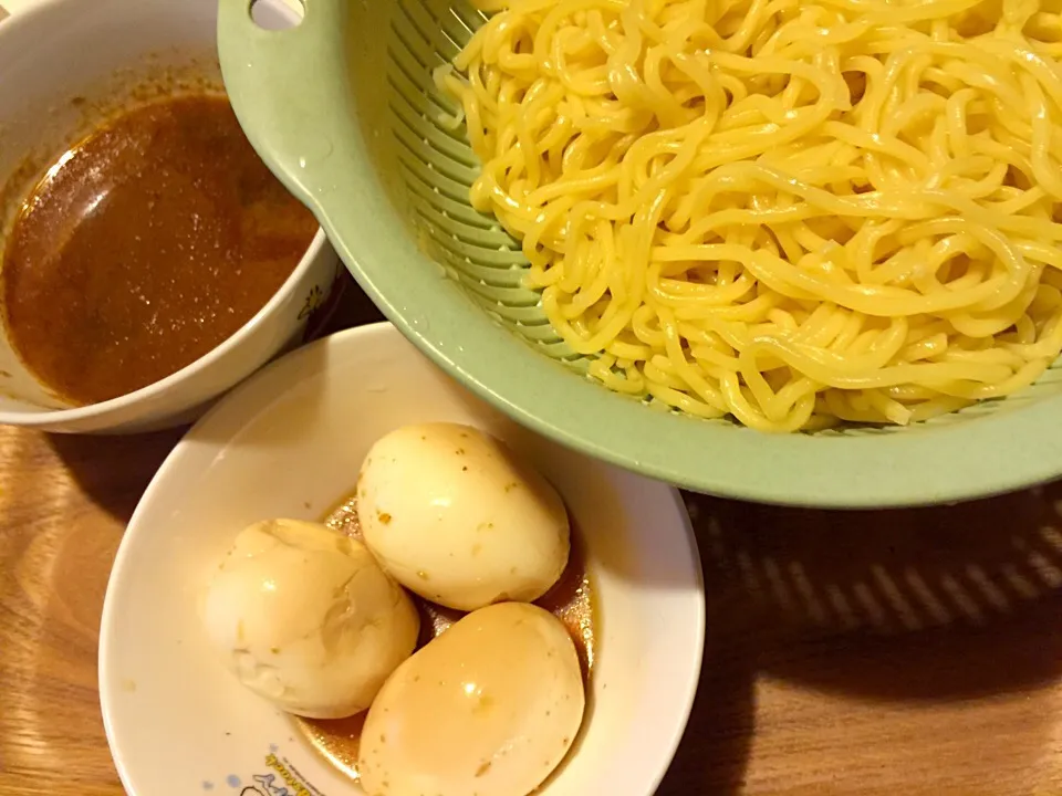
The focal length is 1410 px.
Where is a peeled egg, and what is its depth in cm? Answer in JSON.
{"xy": [308, 619], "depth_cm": 33.9}
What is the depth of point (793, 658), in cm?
35.8
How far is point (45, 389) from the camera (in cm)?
35.8
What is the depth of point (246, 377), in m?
0.357
